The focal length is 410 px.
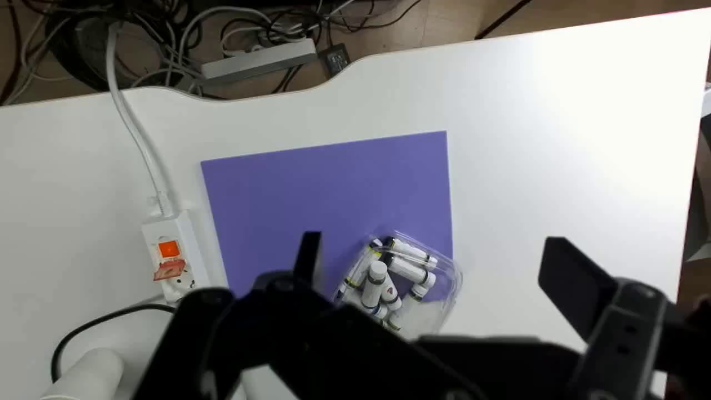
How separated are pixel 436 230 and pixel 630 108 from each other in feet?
1.04

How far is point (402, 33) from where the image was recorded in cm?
143.4

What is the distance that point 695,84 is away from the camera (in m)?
0.57

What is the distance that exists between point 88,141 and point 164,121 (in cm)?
9.4

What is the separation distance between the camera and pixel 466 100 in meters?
0.54

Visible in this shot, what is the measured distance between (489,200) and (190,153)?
409 millimetres

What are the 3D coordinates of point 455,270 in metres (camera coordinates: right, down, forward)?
(0.143, 0.101, 0.601)

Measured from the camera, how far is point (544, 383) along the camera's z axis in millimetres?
83

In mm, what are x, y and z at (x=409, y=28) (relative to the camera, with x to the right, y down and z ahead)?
(180, -611, 1431)

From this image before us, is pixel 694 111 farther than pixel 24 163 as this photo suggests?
Yes

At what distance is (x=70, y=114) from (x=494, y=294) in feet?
2.04

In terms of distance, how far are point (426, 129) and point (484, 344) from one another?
46.8cm

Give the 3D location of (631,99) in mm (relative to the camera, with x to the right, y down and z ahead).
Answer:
(376, -141, 563)

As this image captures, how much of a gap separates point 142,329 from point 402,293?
376mm

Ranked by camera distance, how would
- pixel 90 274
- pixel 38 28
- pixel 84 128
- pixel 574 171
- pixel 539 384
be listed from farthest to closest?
pixel 38 28, pixel 574 171, pixel 90 274, pixel 84 128, pixel 539 384

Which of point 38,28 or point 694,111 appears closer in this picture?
point 694,111

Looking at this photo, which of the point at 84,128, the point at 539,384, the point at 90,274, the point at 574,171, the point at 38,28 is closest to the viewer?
the point at 539,384

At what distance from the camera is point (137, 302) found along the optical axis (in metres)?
0.57

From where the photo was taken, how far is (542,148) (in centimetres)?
56.8

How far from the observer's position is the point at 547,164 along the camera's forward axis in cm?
57.7

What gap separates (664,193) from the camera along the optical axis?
614mm

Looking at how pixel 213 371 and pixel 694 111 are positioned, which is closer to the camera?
pixel 213 371

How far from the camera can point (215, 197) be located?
0.54 meters
